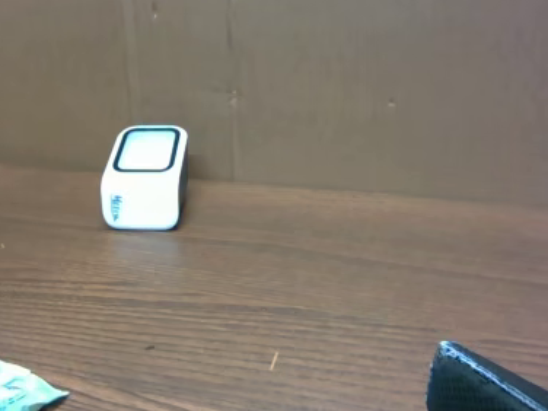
Which sits in front relative to the camera, point (x=509, y=0) or point (x=295, y=349)?
Answer: point (x=295, y=349)
Quick one: depth of point (x=245, y=279)? (Unit: m)
Answer: ~0.450 meters
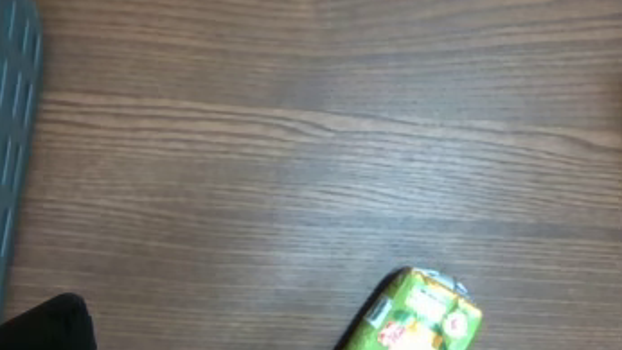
Which sits in front relative to the camera, point (x=60, y=302) or point (x=22, y=228)?
Answer: point (x=60, y=302)
Quick one: depth of point (x=146, y=60)? (Unit: m)
Answer: ~0.410 meters
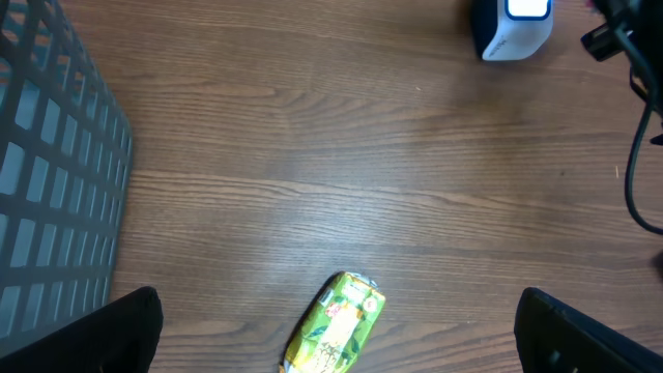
Which sits in front relative to the camera, point (x=143, y=242) or point (x=460, y=273)?
Answer: point (x=143, y=242)
Quick one: depth of point (x=383, y=106)? (Unit: m)
Answer: ~0.456 meters
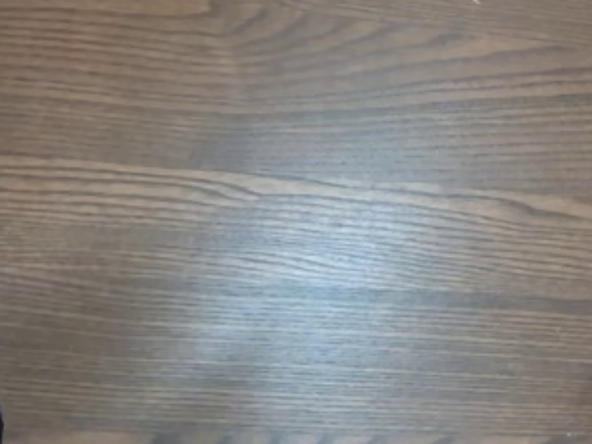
Quick one: depth of point (x=512, y=266)? (Unit: m)
Answer: ~0.427 meters
